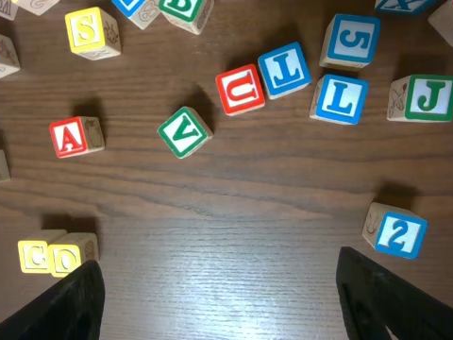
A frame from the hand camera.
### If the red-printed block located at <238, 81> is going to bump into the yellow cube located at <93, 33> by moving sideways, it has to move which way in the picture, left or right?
left

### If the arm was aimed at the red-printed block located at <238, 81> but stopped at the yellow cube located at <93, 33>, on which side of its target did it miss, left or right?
left

